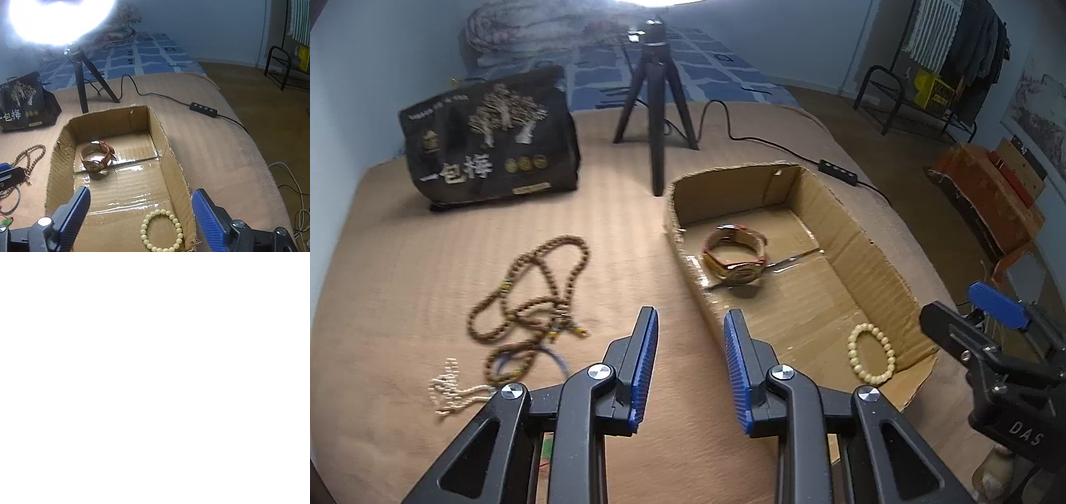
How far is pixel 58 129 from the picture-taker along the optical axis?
1.232ft

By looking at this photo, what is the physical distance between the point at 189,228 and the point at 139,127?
0.22 m

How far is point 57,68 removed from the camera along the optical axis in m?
0.81

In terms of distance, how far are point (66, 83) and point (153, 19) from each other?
1164 mm

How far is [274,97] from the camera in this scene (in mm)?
1172

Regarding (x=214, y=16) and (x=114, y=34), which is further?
(x=214, y=16)

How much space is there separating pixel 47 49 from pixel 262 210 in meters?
1.35

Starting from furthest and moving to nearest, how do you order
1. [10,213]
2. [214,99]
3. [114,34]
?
[114,34], [214,99], [10,213]

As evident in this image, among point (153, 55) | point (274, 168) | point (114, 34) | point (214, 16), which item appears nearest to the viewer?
point (274, 168)

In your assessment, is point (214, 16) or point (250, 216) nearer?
point (250, 216)

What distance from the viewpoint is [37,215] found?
201 millimetres

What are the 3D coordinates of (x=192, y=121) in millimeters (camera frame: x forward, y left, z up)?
(380, -88, 11)

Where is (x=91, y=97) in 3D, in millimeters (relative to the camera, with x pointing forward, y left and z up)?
(489, 195, 93)

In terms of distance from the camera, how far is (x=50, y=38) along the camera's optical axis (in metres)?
0.28

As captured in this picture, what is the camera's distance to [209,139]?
334 mm

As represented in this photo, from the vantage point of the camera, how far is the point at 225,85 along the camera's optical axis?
1270mm

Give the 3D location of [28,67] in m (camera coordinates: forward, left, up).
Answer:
(0.847, 0.848, 0.431)

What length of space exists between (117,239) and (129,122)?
8.64 inches

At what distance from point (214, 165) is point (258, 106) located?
3.379 feet

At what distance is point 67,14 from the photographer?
0.843 feet

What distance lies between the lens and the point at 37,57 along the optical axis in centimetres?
93.0

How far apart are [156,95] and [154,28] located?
1.27 metres
